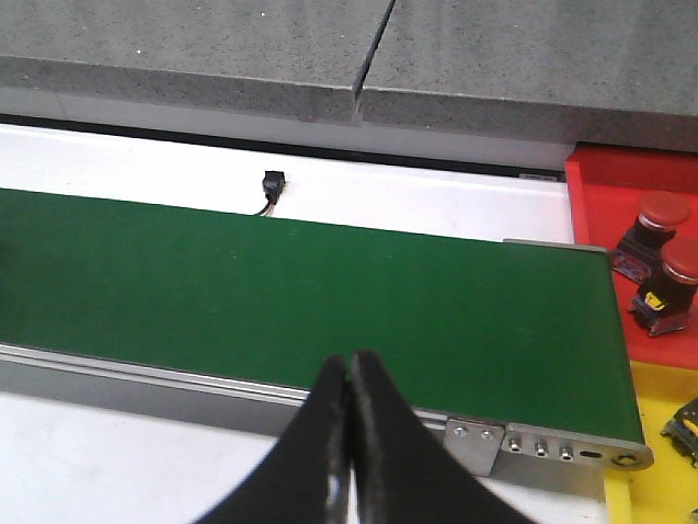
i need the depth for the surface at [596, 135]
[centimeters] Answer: approx. 51.3 cm
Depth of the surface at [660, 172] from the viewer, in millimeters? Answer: approx. 534 mm
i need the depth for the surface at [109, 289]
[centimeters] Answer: approx. 39.2 cm
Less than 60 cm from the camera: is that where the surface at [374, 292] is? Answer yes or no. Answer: yes
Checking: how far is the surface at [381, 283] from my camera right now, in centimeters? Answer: approx. 38.9 cm
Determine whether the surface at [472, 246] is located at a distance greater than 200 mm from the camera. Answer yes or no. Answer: yes
